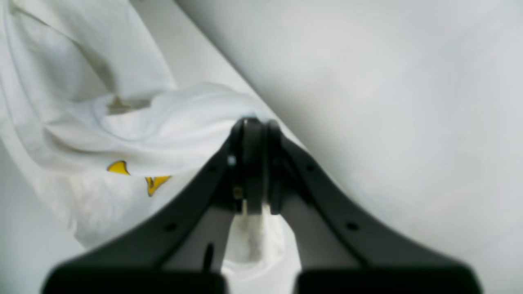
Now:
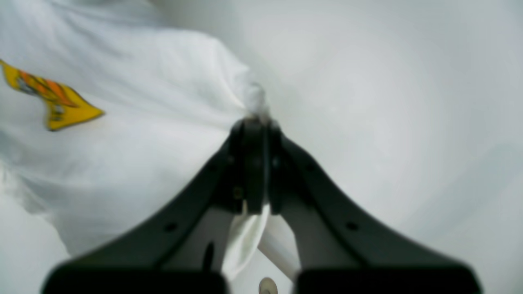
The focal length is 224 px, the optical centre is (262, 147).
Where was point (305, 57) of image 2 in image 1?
out of view
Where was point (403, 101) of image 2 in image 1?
out of view
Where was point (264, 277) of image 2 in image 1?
hidden
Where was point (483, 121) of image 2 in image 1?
out of view
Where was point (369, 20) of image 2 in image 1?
out of view
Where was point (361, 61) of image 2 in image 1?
out of view
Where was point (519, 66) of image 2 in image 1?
out of view
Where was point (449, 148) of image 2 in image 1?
out of view
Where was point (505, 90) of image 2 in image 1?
out of view
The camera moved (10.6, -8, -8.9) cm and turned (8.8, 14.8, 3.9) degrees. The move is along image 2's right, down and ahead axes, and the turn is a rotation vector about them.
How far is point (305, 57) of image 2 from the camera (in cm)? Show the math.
Same point in image 1: out of view, so can't triangulate
Depth ≈ 46.1 cm
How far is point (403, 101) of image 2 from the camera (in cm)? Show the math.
Same point in image 1: out of view, so can't triangulate
Depth ≈ 44.7 cm
